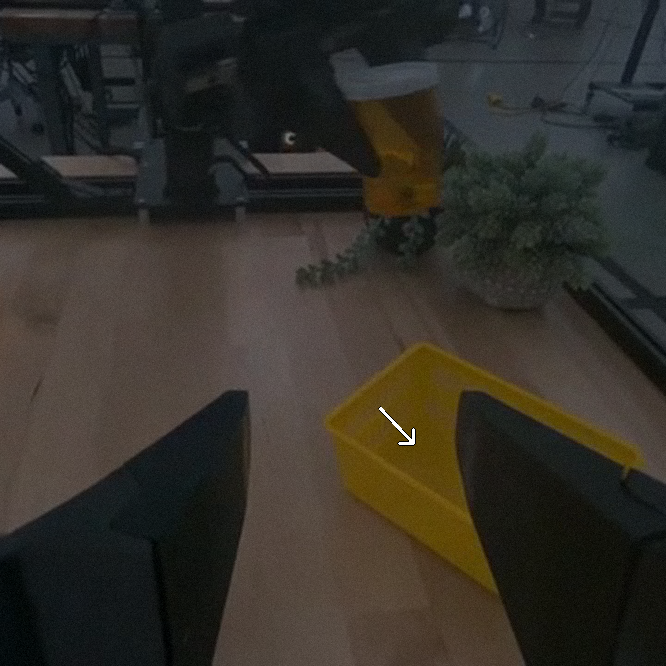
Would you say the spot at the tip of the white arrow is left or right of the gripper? Right.
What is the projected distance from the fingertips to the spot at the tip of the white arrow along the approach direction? 262 mm.
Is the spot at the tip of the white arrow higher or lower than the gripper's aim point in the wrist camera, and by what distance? 159 mm down.
